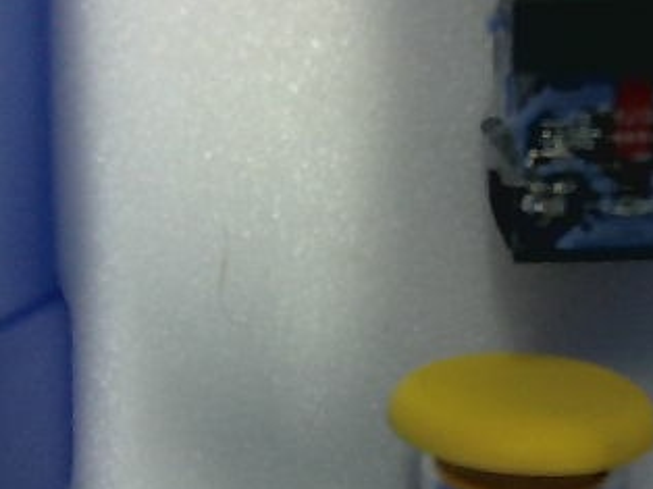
**Question:** Can you tell how far the spot at <631, 119> is from the camera, in inches? Number only.
**Answer:** 4.8

**Question:** Does the surface at <429, 182> appear closer to the camera than the yellow cap at <523, 413> in this picture?
**Answer:** Nope

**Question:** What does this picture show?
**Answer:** It shows a pale, slightly sparkly surface with a rounded yellow-topped object at the bottom right, part of a dark item with blue and red patterning at the top right, and something blue along the left edge.

**Question:** the surface at <606, 246> or the surface at <344, 204> nearer to camera
**Answer:** surface at <606, 246>

**Question:** Seen from the camera, which is farther off, the surface at <217, 352> or the surface at <547, 413>?
**Answer:** surface at <217, 352>

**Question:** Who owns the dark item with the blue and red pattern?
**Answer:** The photo can't tell us who owns it.

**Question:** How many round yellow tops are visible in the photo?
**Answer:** There is one round yellow top.

